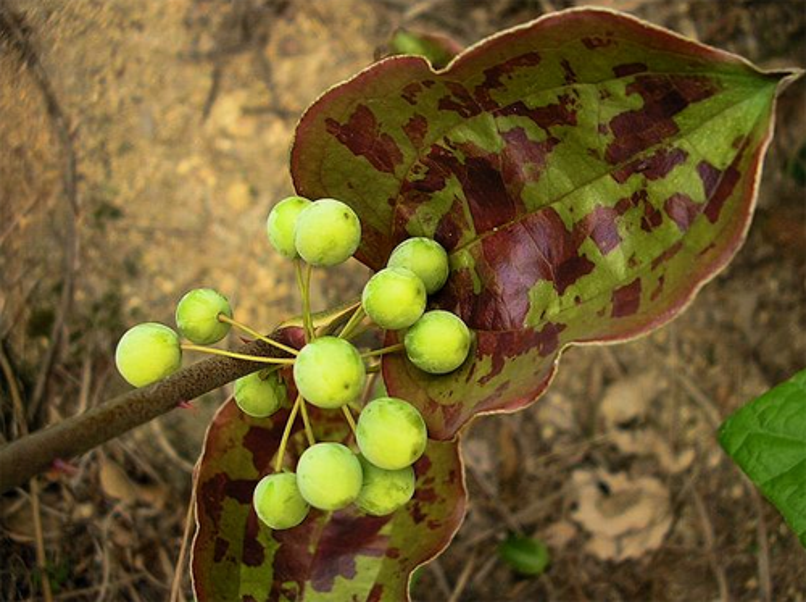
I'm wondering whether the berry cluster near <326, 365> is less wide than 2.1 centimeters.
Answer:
No
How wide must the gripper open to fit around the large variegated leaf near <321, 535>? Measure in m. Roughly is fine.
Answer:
0.04 meters
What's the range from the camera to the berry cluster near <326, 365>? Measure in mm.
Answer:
165 millimeters
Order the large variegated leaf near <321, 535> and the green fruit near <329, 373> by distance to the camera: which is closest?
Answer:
The green fruit
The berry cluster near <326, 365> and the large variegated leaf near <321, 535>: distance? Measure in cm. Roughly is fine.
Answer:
6 centimeters
